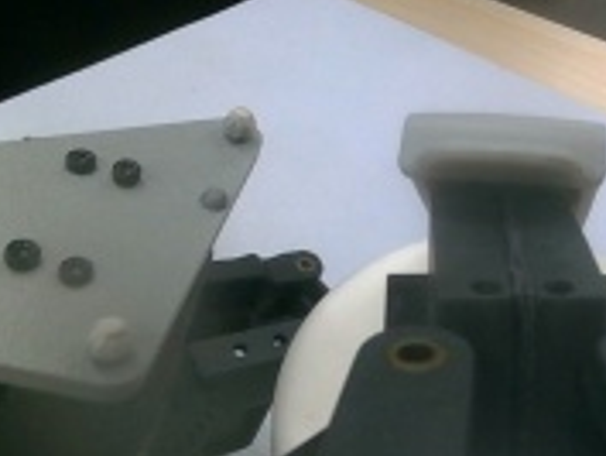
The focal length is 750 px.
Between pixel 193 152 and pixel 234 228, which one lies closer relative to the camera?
pixel 193 152

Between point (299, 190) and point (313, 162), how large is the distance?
22mm

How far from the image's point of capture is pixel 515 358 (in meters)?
0.080

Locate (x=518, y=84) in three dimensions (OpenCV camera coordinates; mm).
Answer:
(121, -80, 400)

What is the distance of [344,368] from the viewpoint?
0.405ft

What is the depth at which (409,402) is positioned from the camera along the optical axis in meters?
0.064

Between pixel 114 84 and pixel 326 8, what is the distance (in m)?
0.147

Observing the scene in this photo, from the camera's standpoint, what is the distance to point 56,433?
133 millimetres

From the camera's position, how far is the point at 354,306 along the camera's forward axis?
0.477ft

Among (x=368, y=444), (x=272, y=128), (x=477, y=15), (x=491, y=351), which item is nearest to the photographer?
(x=368, y=444)

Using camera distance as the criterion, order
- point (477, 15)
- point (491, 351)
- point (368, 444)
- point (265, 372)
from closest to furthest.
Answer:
point (368, 444)
point (491, 351)
point (265, 372)
point (477, 15)

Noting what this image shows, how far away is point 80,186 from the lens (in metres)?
0.120

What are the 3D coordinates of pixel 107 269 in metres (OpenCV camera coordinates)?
(-0.026, 0.006, 0.109)

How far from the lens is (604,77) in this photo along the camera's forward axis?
0.432 meters

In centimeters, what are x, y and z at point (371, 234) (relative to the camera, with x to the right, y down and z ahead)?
(3.1, 0.3, 32.8)

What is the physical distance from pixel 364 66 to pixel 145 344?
35.7cm

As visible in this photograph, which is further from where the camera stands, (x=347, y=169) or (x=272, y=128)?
(x=272, y=128)

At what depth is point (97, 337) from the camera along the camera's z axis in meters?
0.097

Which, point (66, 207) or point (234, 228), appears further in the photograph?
point (234, 228)

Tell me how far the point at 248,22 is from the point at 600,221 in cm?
28.4

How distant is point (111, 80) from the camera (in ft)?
1.519

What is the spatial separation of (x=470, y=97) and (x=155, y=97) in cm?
18.0
